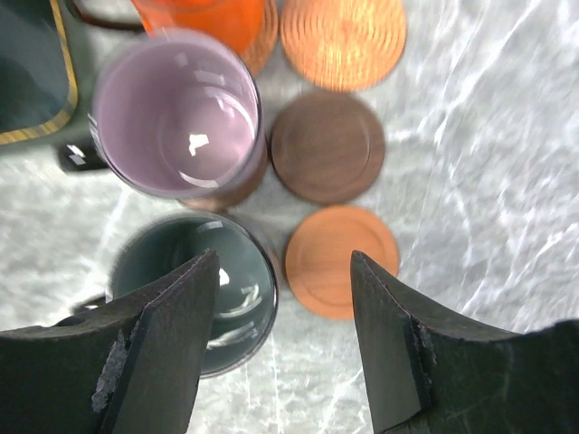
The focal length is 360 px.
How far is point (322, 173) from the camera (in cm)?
27.7
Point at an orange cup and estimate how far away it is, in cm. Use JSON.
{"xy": [232, 22], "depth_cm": 21.7}
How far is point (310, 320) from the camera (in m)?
0.285
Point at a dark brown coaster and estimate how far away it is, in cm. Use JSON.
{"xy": [328, 145], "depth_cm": 27.7}
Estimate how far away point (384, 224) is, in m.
0.286
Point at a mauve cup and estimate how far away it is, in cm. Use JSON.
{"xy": [177, 127], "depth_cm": 26.5}
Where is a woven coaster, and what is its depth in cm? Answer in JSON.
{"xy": [345, 44], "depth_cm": 27.6}
